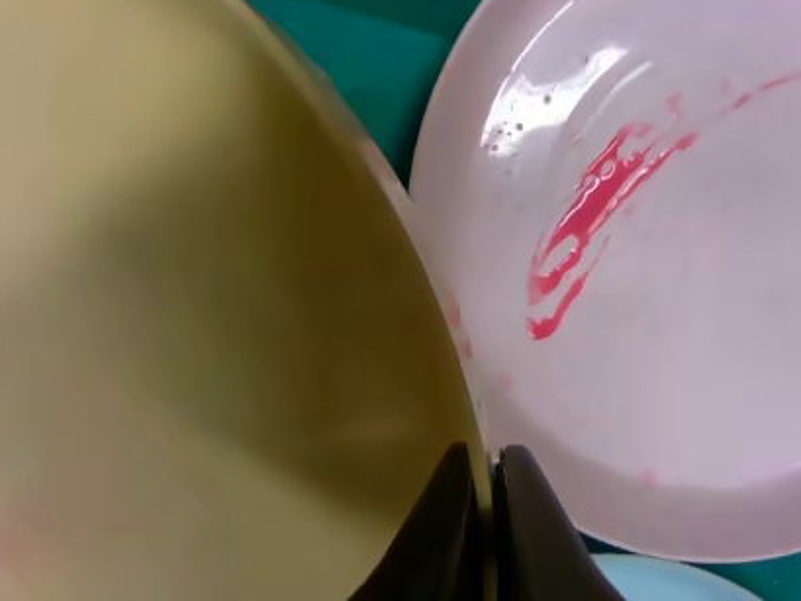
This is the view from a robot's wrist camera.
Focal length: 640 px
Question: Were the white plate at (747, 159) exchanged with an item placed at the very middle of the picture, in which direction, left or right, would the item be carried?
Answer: right

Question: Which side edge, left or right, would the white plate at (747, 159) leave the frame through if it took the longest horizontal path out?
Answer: left

